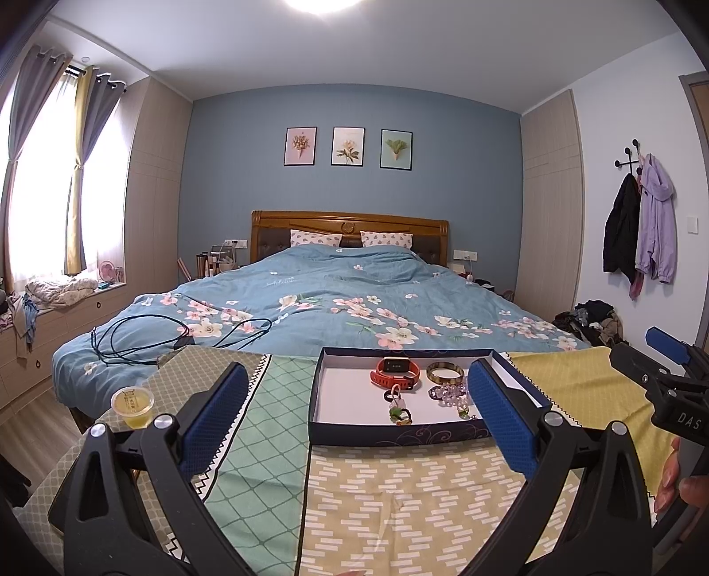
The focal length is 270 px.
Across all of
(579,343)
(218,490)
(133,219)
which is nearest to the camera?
(218,490)

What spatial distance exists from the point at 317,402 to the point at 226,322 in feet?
2.18

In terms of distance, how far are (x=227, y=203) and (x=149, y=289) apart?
115.2cm

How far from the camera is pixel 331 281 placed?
4.087ft

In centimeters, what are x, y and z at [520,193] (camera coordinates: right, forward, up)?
(171.5, 239.6, 97.3)

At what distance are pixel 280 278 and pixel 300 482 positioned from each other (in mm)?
1240

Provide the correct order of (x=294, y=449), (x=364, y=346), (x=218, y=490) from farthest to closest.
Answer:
1. (x=364, y=346)
2. (x=294, y=449)
3. (x=218, y=490)

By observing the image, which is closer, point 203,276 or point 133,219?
point 133,219

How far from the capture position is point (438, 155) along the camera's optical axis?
2.34m

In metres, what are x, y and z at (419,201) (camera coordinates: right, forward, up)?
(0.579, 2.427, 0.787)

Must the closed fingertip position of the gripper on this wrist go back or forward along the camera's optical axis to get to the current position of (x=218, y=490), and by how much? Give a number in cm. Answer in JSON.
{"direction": "forward", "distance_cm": 3.2}

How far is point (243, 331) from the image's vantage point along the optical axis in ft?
2.59

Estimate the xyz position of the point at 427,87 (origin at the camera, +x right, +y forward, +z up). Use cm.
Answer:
(69.3, 211.9, 196.9)

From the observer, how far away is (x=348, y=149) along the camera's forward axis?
232.9 cm

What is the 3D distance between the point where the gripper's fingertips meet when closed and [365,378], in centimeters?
28.4

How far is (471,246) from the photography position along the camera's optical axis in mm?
2510

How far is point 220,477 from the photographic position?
178mm

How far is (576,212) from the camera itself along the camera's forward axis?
5.269 ft

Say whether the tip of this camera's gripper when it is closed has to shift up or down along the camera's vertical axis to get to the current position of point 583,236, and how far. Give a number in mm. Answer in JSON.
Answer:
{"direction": "up", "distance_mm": 413}

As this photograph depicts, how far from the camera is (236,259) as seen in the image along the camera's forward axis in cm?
250.9

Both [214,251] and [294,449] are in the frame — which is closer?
[294,449]

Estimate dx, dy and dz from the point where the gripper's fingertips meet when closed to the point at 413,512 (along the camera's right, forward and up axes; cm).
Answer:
(4.7, 3.5, -15.5)

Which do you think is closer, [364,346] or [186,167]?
[364,346]

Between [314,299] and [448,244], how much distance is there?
6.255 ft

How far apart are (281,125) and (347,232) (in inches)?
50.55

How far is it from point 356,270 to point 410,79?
1931mm

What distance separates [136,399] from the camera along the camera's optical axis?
0.21m
